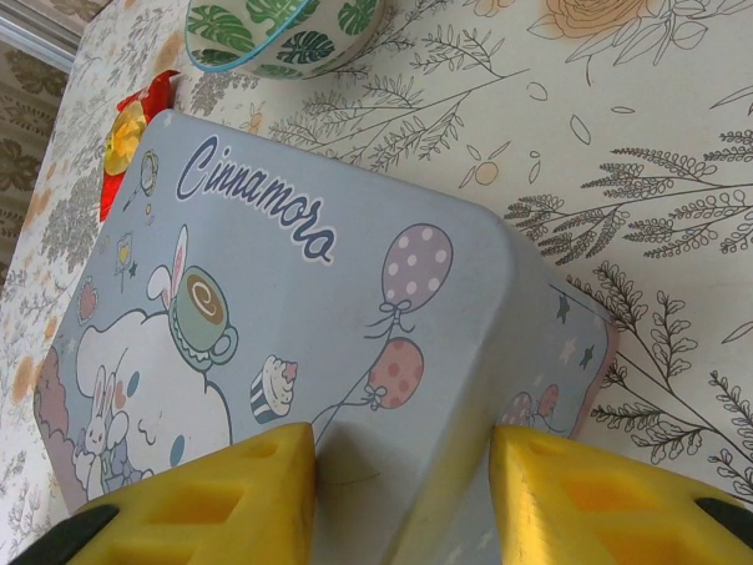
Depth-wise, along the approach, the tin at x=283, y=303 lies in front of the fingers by 28 millimeters.
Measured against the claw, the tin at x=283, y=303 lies left.
